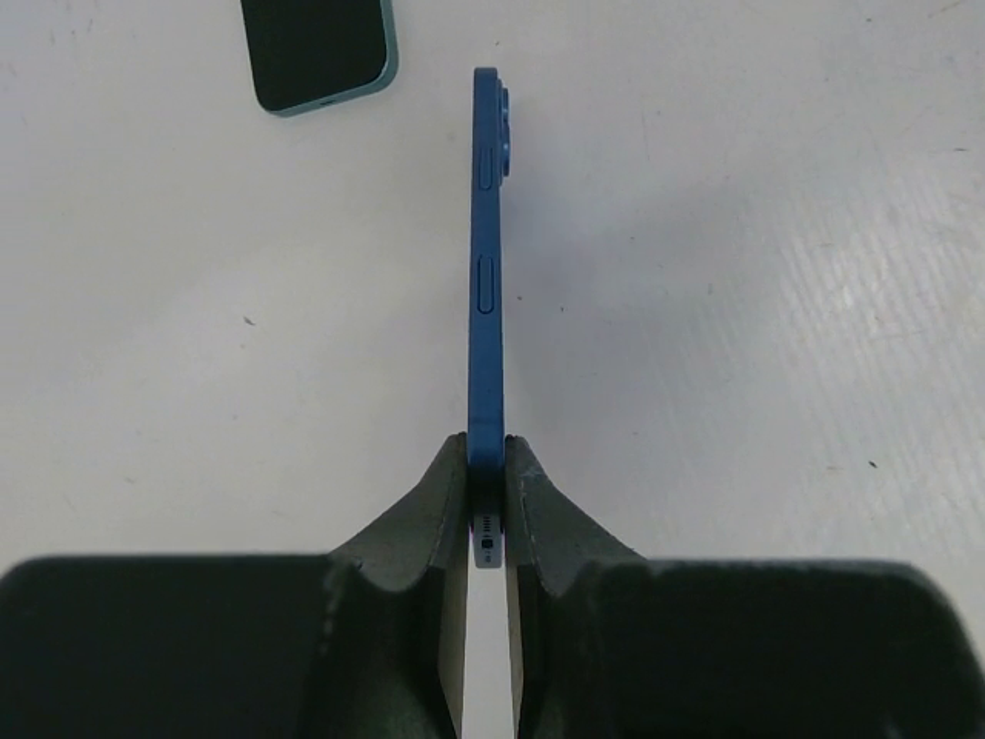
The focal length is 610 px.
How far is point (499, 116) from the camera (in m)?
0.157
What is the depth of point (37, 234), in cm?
34.0
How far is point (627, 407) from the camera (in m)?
0.232
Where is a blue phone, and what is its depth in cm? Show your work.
Position in the image: (490, 99)
Edges: (483, 567), (492, 70)
Apparent size = √((492 − 483)² + (567 − 70)²) = 497 px
Physical size ≈ 12.6 cm
Distance = focal length × physical size ÷ apparent size = 610 × 12.6 ÷ 497 = 15.5 cm
